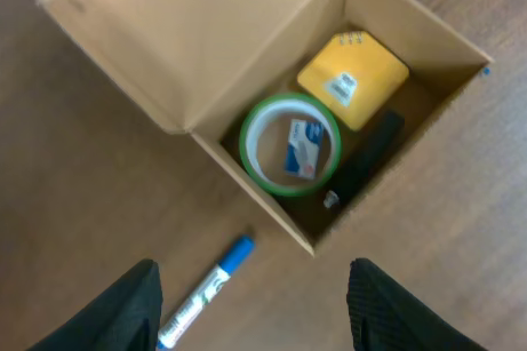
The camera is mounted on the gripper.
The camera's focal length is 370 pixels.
<question>How far ahead of the fingertips, in the direction they point, is the green tape roll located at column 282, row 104?</question>
<answer>about 0.251 m</answer>
<question>The blue pen: lateral and vertical shift needed to align the TCP?</question>
<answer>0.053 m to the left, 0.216 m down</answer>
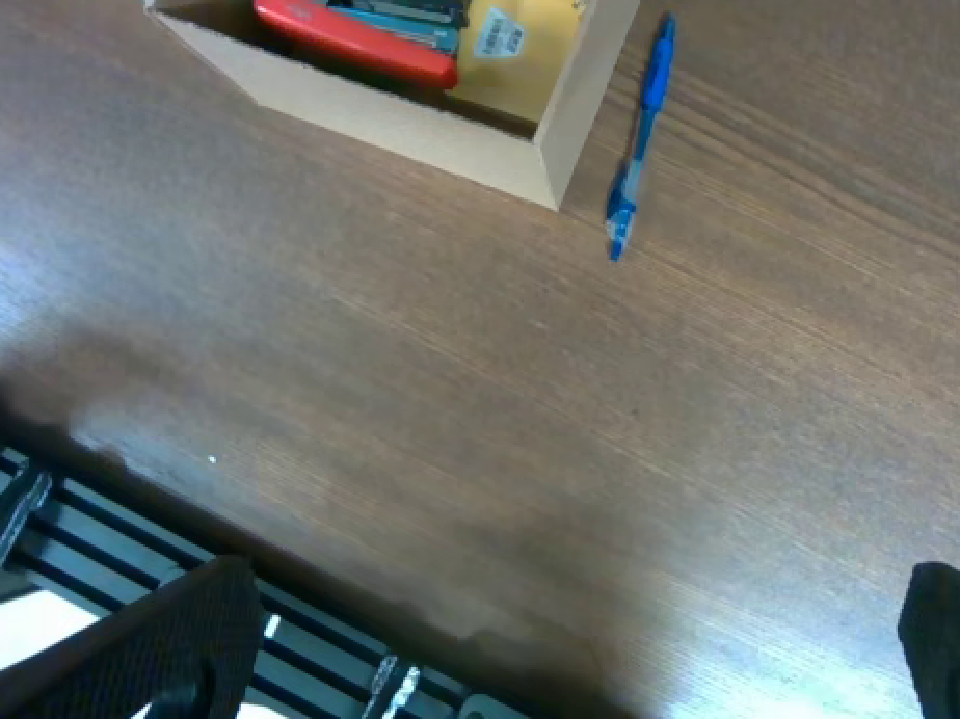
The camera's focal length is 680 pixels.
<question>How far ahead of the fingertips, in the direction they point, is the blue pen located at column 661, row 57?</question>
<answer>about 0.345 m</answer>
<question>The box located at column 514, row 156: lateral and vertical shift needed to align the TCP?</question>
<answer>0.035 m to the left, 0.019 m up</answer>
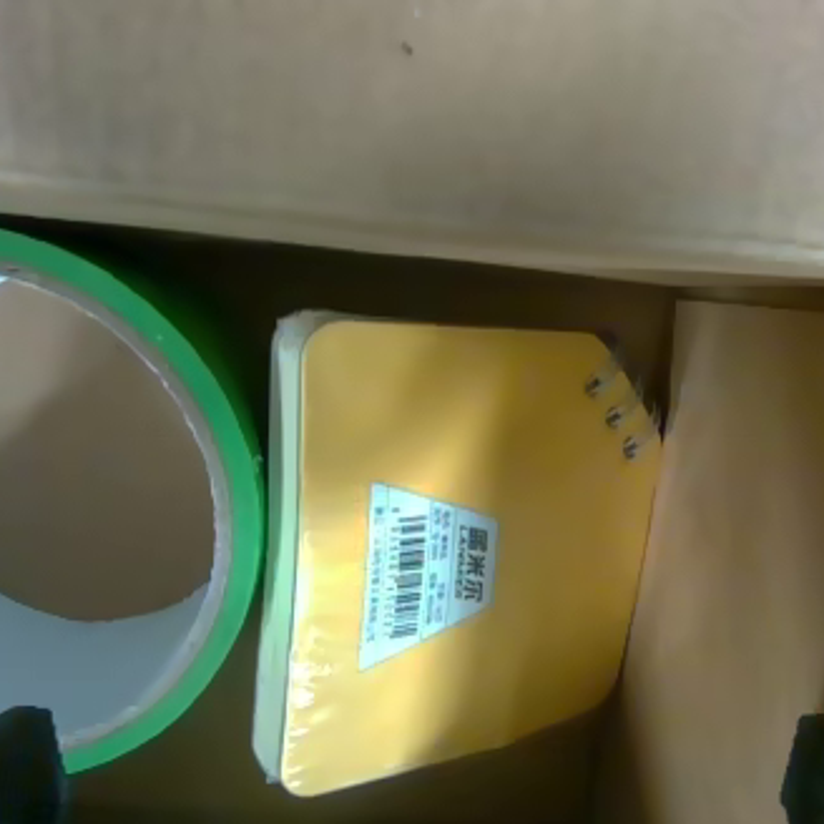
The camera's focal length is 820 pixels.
<question>The box located at column 744, row 159: lateral and vertical shift needed to align the TCP?</question>
<answer>0.027 m to the right, 0.065 m up</answer>
